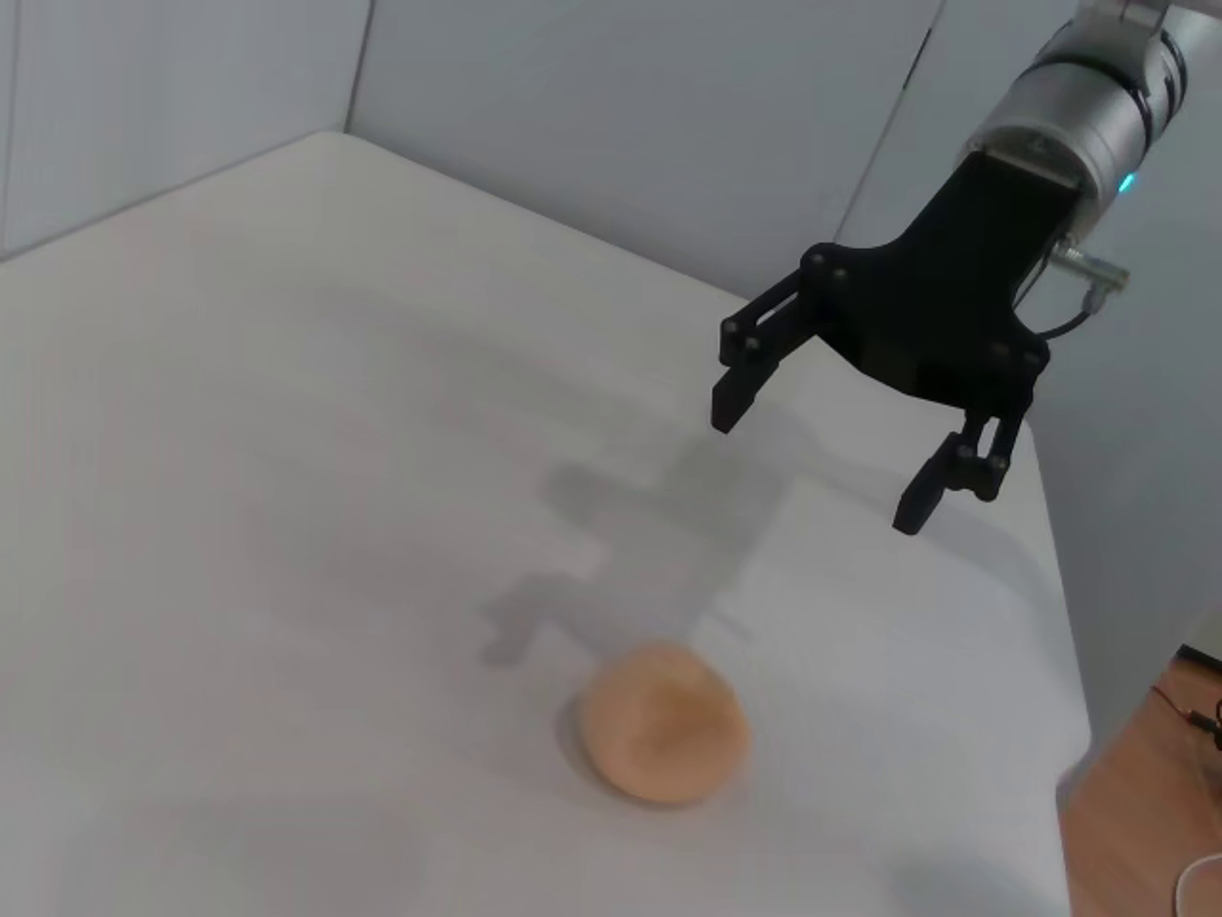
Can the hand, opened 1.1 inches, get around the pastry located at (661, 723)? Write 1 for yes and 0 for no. 0
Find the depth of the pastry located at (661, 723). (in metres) 0.457 metres.
